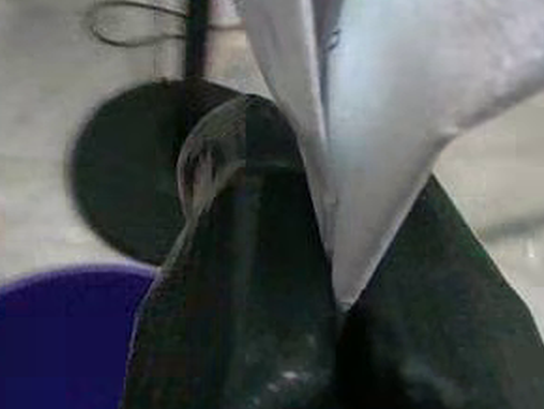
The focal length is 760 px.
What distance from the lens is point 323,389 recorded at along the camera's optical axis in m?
0.057

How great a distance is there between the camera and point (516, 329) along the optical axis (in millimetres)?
63

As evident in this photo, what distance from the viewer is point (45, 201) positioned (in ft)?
2.960

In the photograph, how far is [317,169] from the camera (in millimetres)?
63

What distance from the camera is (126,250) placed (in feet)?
2.871

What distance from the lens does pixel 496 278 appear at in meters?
0.066

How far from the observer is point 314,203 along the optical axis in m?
0.065

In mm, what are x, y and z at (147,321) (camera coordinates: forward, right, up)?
(61, -10, -9)

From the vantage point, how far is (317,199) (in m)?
0.064

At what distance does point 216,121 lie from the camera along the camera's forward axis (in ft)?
0.284
